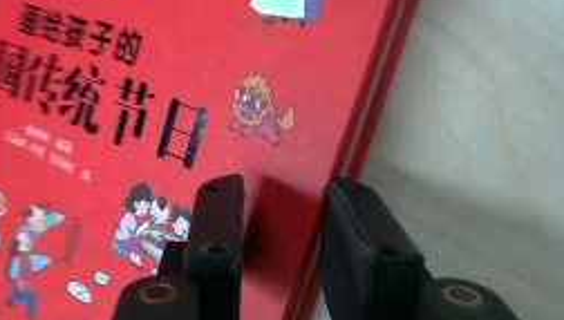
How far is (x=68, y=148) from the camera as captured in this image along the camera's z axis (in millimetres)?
145

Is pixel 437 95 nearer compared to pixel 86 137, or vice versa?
pixel 437 95

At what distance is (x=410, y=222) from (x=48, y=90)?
11.8cm

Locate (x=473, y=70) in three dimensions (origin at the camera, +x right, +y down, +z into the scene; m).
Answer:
(0.043, -0.020, 0.115)

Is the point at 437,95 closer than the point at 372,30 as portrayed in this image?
No

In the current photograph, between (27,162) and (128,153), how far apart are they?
0.162 ft

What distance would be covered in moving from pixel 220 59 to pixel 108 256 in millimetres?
64

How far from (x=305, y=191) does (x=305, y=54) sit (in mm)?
28

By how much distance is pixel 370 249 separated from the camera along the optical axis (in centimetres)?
7.1

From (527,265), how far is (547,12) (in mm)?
54

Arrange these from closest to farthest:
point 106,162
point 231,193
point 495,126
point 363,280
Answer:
point 363,280
point 231,193
point 495,126
point 106,162

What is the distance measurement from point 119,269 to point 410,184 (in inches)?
3.13

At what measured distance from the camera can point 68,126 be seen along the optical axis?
0.478 ft

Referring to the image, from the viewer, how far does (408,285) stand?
0.229 ft

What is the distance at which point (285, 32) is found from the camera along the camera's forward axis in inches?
4.14

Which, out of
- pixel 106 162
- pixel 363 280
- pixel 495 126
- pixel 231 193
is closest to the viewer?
pixel 363 280

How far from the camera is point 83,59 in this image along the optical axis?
5.64 inches

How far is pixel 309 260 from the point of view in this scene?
10.0 cm

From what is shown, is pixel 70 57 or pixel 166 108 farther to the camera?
pixel 70 57

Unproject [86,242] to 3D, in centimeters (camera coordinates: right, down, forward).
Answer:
(-5.8, 2.5, 13.8)

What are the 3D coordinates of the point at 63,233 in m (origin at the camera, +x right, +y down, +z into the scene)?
(-0.069, 0.023, 0.148)

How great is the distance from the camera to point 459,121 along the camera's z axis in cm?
11.6

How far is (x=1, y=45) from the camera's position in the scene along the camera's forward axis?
0.162 meters
